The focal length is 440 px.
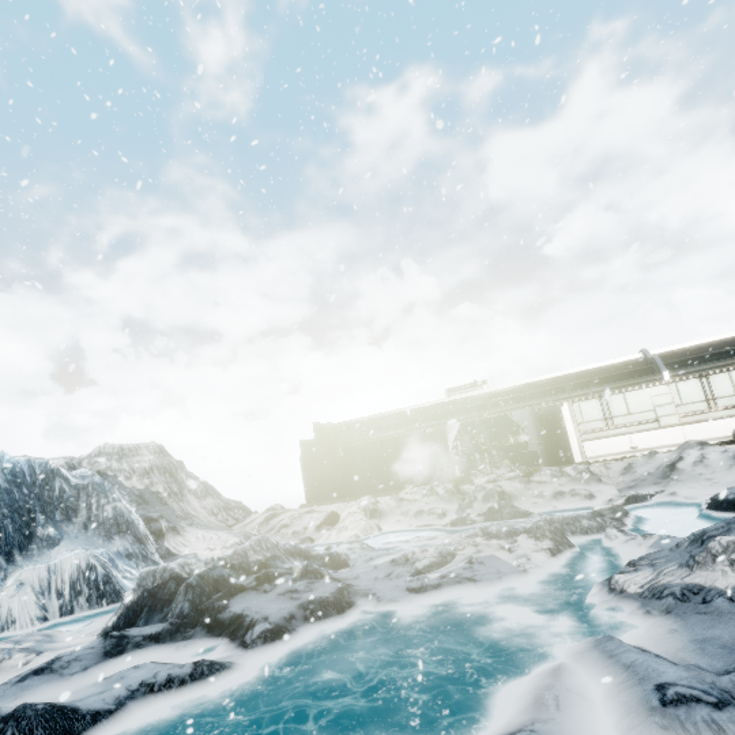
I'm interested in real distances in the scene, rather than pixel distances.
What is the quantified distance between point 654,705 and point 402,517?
44.1 feet

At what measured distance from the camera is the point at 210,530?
1790cm

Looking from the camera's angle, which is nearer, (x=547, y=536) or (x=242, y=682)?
(x=242, y=682)

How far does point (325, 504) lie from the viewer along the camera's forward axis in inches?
892

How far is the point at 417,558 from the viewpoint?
894 cm

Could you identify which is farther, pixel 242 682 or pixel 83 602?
pixel 83 602

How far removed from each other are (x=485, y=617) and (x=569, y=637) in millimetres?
1297

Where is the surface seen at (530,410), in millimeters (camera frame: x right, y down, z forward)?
(7398, 2100, 19991)

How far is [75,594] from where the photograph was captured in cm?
1014

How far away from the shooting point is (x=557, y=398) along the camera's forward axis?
20.2 meters

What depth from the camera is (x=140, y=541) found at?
15.2 metres

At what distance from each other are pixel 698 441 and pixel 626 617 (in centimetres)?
1337

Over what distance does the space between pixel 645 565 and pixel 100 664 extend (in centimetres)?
815

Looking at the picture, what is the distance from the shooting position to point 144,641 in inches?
260

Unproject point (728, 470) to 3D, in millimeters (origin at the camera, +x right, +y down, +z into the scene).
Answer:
(10913, 3206, 13326)

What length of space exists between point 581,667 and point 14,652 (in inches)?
338

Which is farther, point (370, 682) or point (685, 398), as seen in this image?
point (685, 398)

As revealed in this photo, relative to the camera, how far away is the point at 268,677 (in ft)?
17.2

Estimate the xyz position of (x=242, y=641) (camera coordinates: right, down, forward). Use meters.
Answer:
(-1.78, 3.96, 5.92)

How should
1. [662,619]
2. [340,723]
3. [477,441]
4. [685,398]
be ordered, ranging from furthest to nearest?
[477,441]
[685,398]
[662,619]
[340,723]

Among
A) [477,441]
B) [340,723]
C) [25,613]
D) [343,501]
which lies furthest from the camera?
[477,441]

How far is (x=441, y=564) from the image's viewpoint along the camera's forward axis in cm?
834

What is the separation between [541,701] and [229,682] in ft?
12.0
